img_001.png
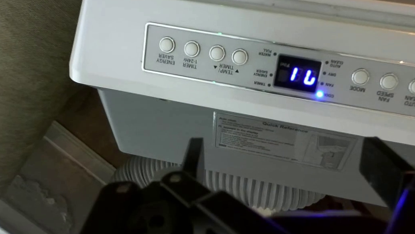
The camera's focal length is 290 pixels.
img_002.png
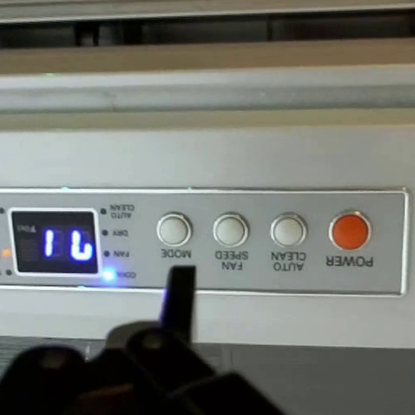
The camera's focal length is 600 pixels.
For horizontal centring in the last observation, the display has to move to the right.
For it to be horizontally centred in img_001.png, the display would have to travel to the left.
